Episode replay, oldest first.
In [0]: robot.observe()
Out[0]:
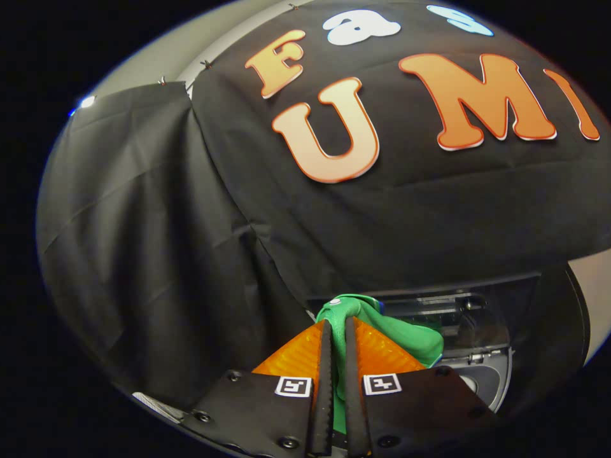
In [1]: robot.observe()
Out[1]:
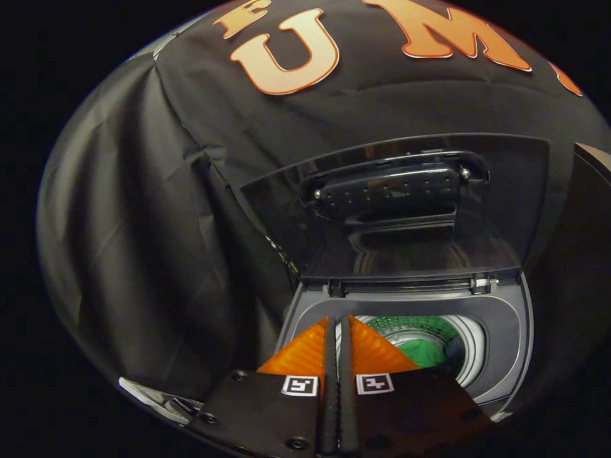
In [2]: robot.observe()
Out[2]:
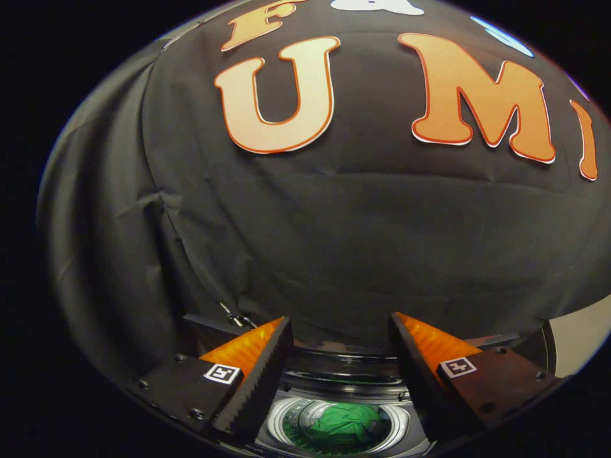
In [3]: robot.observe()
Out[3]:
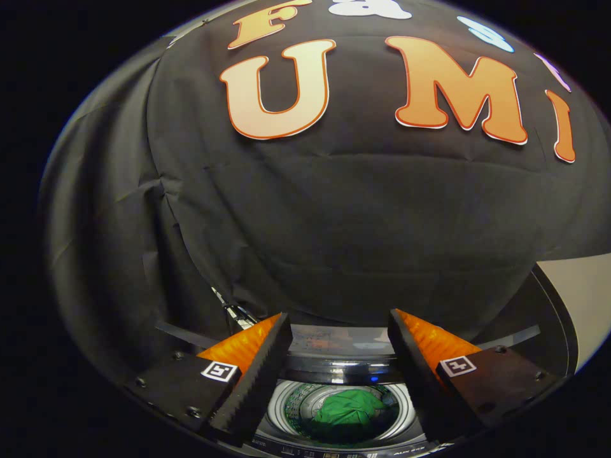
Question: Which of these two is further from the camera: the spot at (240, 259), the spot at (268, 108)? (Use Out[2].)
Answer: spot at (240, 259)

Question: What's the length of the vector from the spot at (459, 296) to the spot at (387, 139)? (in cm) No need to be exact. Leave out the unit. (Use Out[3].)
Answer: 65

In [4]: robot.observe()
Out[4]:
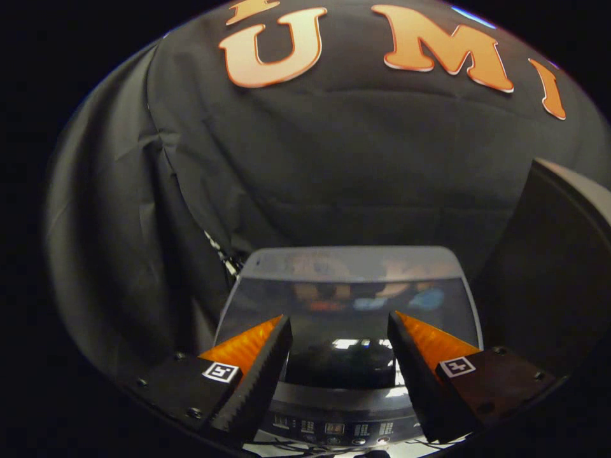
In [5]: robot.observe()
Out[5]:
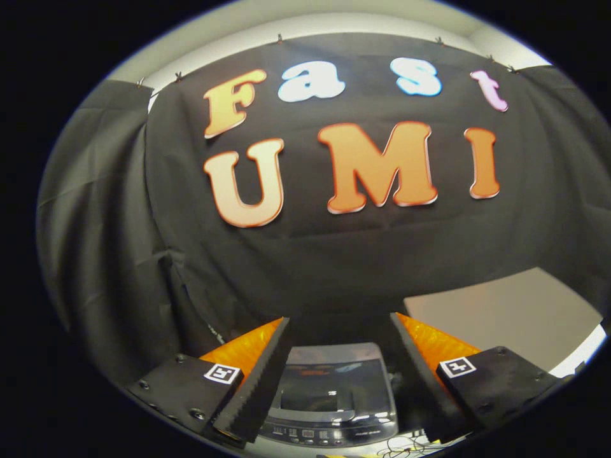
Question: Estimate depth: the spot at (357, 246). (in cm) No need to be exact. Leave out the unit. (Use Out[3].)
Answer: 56

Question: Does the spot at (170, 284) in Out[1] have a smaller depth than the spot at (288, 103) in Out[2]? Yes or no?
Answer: no

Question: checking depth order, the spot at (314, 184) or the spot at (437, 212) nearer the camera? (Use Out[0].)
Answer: spot at (437, 212)

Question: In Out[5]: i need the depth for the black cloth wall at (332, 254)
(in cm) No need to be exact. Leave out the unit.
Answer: 70

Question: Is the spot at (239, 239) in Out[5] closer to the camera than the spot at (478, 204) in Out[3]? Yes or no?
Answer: no

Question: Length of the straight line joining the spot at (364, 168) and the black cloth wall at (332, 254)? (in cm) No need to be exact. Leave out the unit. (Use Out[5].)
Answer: 35

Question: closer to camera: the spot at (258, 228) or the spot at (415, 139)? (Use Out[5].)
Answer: spot at (415, 139)

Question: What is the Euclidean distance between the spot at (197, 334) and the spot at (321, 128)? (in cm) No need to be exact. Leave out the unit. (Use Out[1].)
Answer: 90

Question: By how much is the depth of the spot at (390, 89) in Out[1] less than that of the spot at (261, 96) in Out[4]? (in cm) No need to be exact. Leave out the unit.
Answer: 10

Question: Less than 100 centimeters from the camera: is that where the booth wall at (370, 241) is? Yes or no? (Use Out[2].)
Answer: yes

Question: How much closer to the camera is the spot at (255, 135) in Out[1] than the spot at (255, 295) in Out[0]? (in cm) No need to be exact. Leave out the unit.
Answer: 12

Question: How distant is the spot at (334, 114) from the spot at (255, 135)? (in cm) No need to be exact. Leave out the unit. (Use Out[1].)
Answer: 29

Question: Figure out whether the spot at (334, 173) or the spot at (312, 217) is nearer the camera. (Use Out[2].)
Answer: spot at (334, 173)

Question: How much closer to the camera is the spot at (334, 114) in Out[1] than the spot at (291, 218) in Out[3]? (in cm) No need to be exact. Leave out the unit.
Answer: 12

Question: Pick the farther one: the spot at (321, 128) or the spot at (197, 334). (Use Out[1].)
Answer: spot at (197, 334)

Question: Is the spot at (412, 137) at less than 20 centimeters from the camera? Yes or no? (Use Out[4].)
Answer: no

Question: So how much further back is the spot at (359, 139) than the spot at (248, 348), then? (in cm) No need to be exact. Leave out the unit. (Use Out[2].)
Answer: 26

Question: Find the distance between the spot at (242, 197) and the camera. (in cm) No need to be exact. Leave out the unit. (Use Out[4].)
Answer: 70

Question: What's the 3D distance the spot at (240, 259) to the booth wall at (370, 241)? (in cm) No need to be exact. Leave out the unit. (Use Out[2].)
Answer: 44

